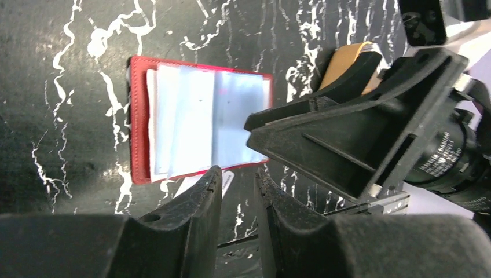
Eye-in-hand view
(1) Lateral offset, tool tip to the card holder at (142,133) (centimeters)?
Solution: Left by 7.8 cm
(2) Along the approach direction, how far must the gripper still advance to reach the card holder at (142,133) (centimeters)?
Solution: 5.3 cm
